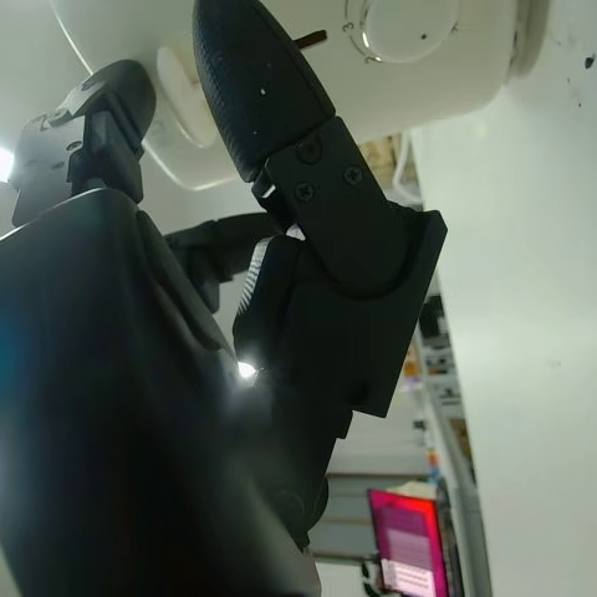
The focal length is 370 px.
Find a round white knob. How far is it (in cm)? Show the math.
Location: (404, 30)
Edge pixels: (363, 31), (452, 31)
Size in pixels = 452 − 363 = 89 px
Physical size ≈ 2.7 cm
Depth = focal length × physical size / size in pixels = 370 × 2.7 / 89 = 11.2 cm
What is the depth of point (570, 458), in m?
0.178
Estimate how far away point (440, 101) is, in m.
0.151
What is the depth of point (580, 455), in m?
0.166
